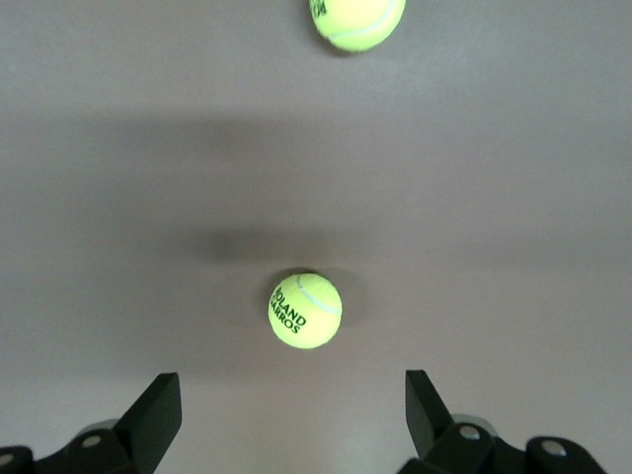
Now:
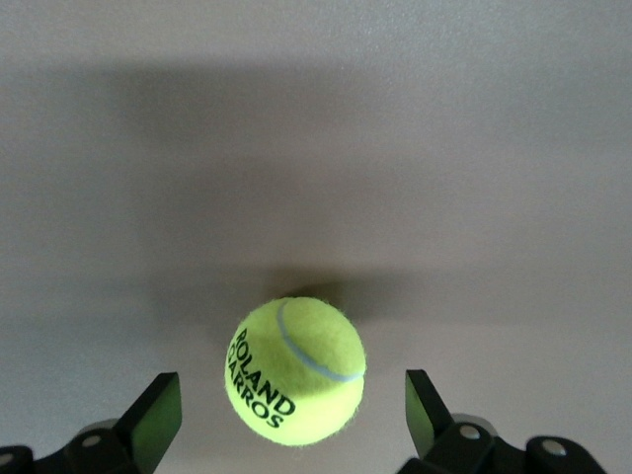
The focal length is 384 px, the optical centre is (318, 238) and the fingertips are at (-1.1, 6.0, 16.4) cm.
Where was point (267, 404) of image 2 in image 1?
[292, 320]
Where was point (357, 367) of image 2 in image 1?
[336, 306]
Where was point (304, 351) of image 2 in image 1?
[310, 295]
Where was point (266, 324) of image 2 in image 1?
[291, 284]
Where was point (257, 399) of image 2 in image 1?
[287, 318]
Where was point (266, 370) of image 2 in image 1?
[292, 304]
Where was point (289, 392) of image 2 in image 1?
[303, 314]
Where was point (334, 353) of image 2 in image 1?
[324, 297]
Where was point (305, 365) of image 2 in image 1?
[311, 302]
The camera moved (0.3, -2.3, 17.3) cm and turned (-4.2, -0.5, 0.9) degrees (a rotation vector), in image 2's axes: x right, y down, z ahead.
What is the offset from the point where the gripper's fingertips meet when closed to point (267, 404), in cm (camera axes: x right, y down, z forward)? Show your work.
Same point in image 1: (292, 320)
Lens distortion: small
With the camera's turn undone = (292, 320) rotated by (4.2, 0.5, -0.9) degrees = (297, 291)
Disparity in y = 291 - 404 = -113 px
Pixels from centre = 291 - 238 = 53 px
Depth = (focal length · move down - pixels from centre · move ahead) / disparity = (384 · (-2.3) - 53 · 17.3) / (-113) = (-883.2 - 916.9) / (-113) = -1800.1 / (-113) = 15.9 cm
Right of the camera = (x - centre x) · depth / focal length = (267 - 318) · 15.9 / 384 = -2.1 cm
Down from the camera = (y - centre y) · depth / focal length = (404 - 238) · 15.9 / 384 = 6.9 cm
Offset = (right, down, depth) - fingertips = (-2.1, 6.9, 15.9) - (-1.1, 6.0, 16.4) = (-1.0, 0.9, -0.5) cm
Would closing now pinch that exact spot? yes
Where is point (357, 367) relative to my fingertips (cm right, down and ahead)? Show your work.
Same point in image 1: (336, 306)
Lens distortion: small
With the camera's turn undone = (336, 306) rotated by (4.2, 0.5, -0.9) degrees = (340, 277)
Disparity in y = 277 - 367 = -90 px
Pixels from centre = 277 - 238 = 39 px
Depth = (focal length · move down - pixels from centre · move ahead) / disparity = (384 · (-2.3) - 39 · 17.3) / (-90) = (-883.2 - 674.7) / (-90) = -1557.9 / (-90) = 17.3 cm
Right of the camera = (x - centre x) · depth / focal length = (357 - 318) · 17.3 / 384 = 1.8 cm
Down from the camera = (y - centre y) · depth / focal length = (367 - 238) · 17.3 / 384 = 5.8 cm
Offset = (right, down, depth) - fingertips = (1.8, 5.8, 17.3) - (-1.1, 6.0, 16.4) = (2.9, -0.2, 0.9) cm
Would closing now pinch that exact spot? maybe
